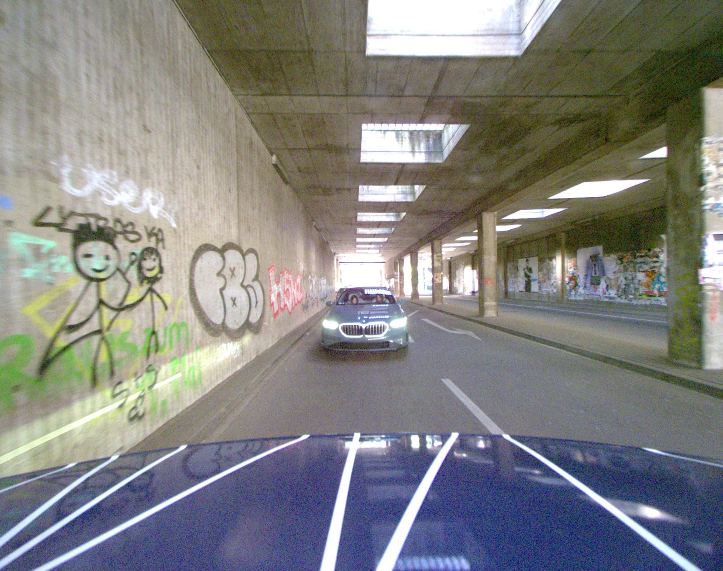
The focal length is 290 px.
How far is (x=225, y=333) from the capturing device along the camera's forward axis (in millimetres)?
4611

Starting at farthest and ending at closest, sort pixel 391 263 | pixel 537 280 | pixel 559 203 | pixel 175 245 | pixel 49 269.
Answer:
1. pixel 391 263
2. pixel 537 280
3. pixel 559 203
4. pixel 175 245
5. pixel 49 269

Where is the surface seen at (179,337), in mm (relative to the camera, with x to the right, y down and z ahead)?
(-2210, 626, 3460)

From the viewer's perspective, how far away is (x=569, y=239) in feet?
59.4

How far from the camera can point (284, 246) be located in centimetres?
879

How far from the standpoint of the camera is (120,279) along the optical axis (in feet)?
8.45

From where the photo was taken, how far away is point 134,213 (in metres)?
2.80

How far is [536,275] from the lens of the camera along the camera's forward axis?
70.8 feet

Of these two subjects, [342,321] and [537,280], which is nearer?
[342,321]

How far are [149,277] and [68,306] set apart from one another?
34.5 inches

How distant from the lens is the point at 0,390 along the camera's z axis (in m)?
1.69

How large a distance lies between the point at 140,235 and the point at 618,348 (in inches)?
347

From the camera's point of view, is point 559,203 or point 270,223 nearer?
point 270,223

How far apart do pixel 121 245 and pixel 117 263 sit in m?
0.17

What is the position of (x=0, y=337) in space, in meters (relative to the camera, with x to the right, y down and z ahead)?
(-2.17, 0.31, 1.69)

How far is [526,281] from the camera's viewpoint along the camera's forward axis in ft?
74.8

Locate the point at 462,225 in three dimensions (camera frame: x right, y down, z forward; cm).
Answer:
(459, -272, 1331)

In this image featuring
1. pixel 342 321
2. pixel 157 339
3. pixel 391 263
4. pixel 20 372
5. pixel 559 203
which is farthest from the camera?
pixel 391 263

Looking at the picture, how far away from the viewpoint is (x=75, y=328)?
7.09ft

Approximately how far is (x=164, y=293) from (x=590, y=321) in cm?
1399

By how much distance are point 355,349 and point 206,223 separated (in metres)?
3.34

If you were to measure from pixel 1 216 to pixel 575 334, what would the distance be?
11.2 meters

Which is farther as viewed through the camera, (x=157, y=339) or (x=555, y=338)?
(x=555, y=338)
